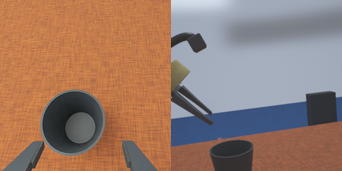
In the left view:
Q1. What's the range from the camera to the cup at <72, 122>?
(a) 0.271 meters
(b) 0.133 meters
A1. (a)

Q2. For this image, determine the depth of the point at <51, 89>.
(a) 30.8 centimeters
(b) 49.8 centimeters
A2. (a)

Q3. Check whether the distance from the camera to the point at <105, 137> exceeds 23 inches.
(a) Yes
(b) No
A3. (b)

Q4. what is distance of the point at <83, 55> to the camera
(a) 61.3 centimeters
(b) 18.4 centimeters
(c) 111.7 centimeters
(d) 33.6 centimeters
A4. (d)

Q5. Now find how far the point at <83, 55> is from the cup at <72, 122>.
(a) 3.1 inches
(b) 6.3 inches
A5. (b)

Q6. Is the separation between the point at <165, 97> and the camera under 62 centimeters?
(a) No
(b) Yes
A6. (b)

